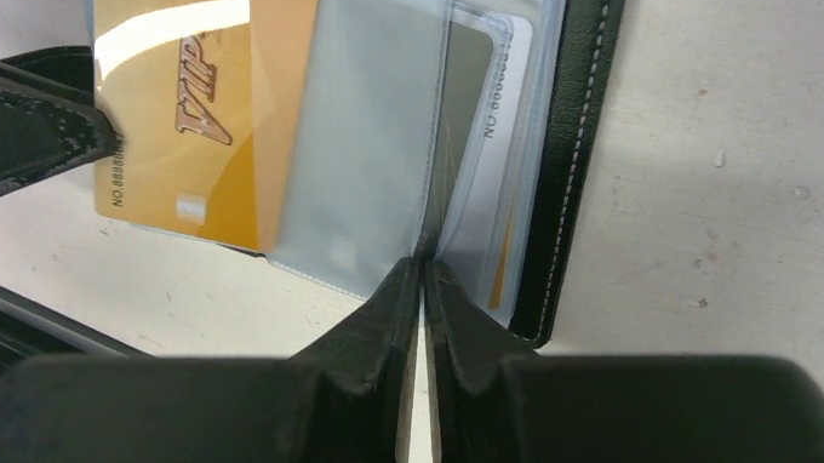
Operator: If the gripper's shell got scuffed by the gold credit card near (206,10), which side, left or right in the camera's view, would the scuff most likely be on?
Robot: Left
Operator: If a sheet slid horizontally across the camera's lens and covered the grey credit card near (469,44) before the gold credit card near (206,10), which side did it come in from, right or left?
Robot: Right
